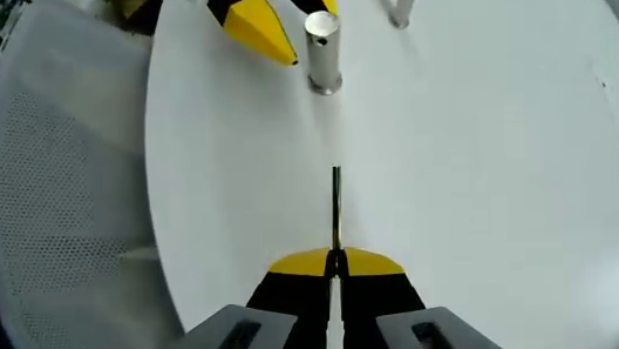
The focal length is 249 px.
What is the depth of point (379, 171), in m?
0.17
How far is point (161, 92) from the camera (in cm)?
18.5
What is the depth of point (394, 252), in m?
0.15
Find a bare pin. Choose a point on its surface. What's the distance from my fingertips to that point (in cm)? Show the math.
Where the fingertips would meet: at (339, 254), depth ≈ 12.5 cm
Bare pin: at (321, 51), depth ≈ 13.3 cm
Forward = object depth - fingertip depth = 13.3 - 12.5 = 0.8 cm
Right of the fingertips ≈ -1.0 cm
Down from the fingertips ≈ -11.1 cm
Straight-line distance = √(forward² + right² + down²) = √(0.8² + (-1.0)² + (-11.1)²) = 11.2 cm
